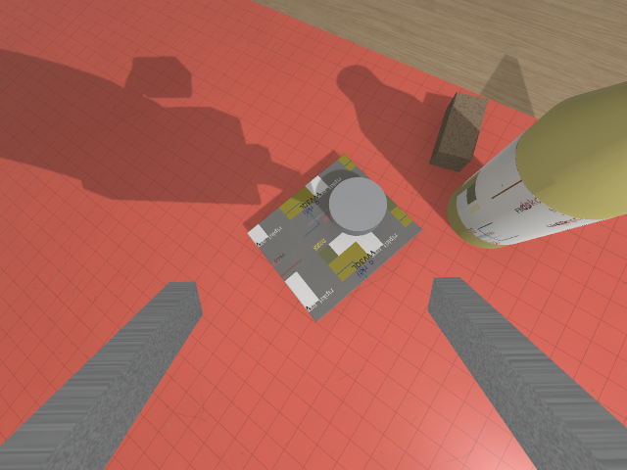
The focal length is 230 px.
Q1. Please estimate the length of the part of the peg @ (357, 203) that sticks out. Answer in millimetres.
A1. 14 mm.

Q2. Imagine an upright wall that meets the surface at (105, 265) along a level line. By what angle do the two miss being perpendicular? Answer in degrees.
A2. 0°.

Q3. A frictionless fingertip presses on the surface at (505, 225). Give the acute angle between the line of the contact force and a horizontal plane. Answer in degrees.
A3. 0°.

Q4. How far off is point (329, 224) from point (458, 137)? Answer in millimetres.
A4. 112 mm.

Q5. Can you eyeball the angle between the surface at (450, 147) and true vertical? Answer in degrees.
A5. 88°.

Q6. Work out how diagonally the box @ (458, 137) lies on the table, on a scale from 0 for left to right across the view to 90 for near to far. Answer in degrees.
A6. 69°.

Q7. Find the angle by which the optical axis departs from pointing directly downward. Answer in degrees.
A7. 14°.

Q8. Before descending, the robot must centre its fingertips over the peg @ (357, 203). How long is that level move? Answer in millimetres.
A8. 63 mm.

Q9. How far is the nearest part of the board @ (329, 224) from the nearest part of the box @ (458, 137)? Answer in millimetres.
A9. 47 mm.

